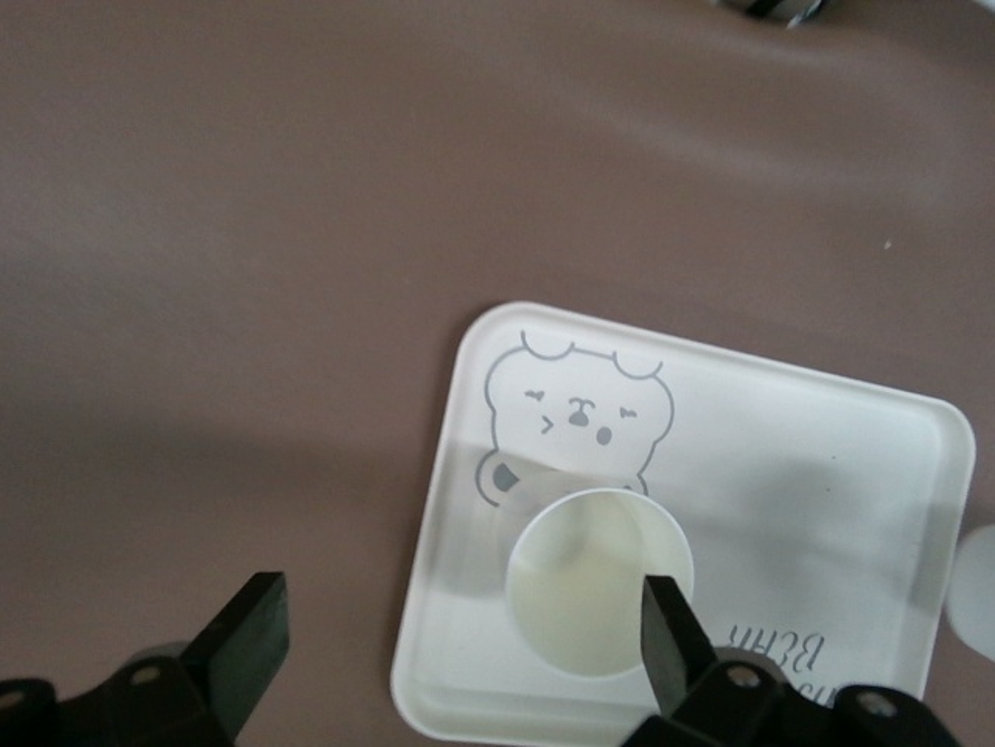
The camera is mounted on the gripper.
**Question:** how far till the fingertips are even with the tray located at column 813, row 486
1: 173mm
2: 117mm
3: 255mm
4: 79mm
**Answer:** 1

**Question:** how much left or right till im lined up with the tray
1: 185mm to the right
2: 185mm to the left
**Answer:** 1

